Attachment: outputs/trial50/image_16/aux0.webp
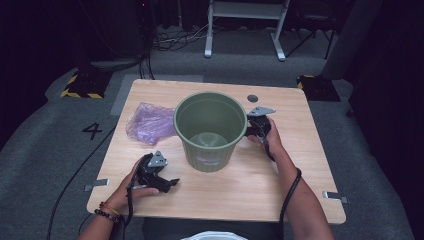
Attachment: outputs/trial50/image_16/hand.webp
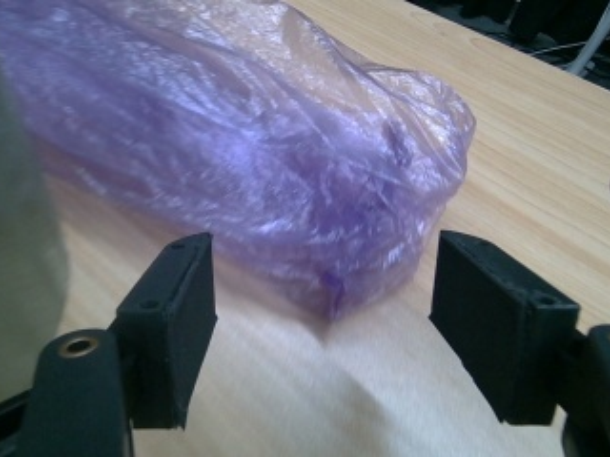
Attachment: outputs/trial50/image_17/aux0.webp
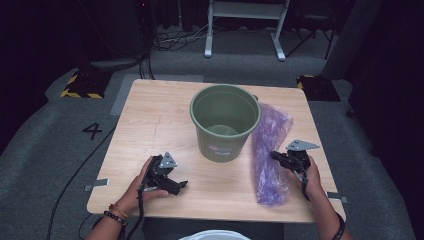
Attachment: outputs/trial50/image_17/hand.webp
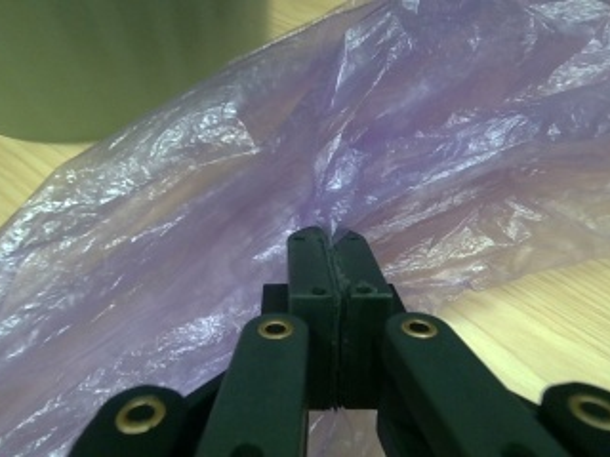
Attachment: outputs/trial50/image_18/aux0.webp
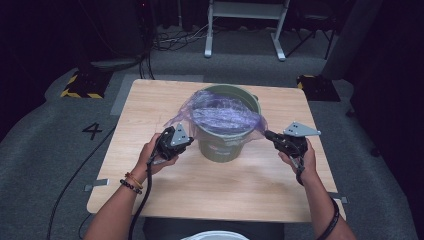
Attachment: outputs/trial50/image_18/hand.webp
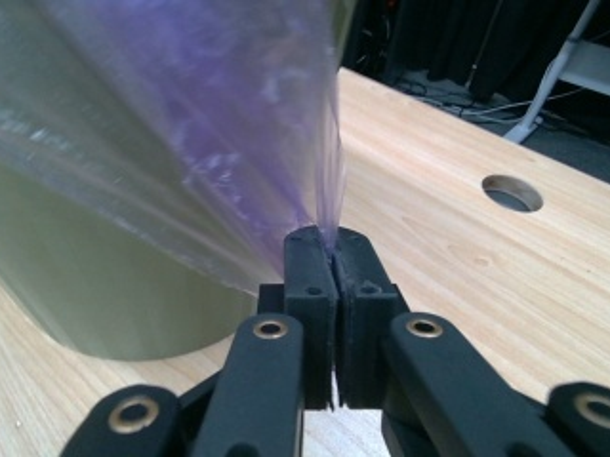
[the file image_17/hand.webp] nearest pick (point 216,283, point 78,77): point 216,283
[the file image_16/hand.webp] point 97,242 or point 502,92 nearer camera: point 97,242
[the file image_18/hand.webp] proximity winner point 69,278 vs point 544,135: point 69,278
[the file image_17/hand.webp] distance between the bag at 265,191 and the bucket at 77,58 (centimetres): 7.8
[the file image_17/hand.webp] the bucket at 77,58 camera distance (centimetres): 13.6
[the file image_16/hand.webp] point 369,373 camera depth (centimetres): 13.2
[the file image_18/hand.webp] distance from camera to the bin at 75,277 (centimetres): 14.9
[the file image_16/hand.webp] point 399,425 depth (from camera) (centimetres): 12.3
